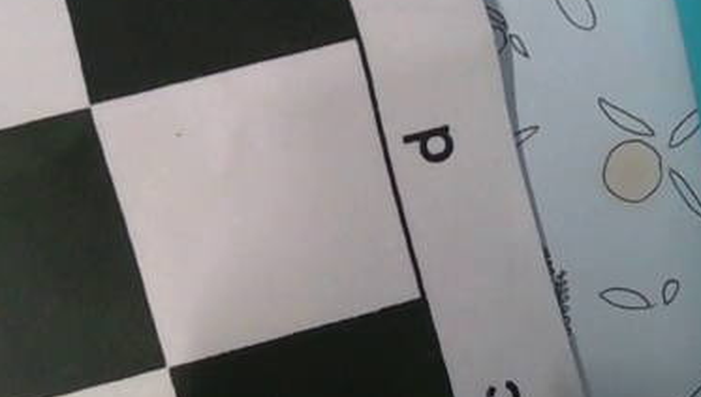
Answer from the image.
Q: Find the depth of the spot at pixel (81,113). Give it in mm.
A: About 109 mm.
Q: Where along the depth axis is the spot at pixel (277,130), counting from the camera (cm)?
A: About 11 cm.
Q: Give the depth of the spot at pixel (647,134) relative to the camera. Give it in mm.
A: About 120 mm.
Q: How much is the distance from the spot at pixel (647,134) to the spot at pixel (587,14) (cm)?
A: About 2 cm.
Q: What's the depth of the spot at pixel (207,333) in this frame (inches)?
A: About 4 in.
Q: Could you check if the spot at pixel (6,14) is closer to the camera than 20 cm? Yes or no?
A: Yes.
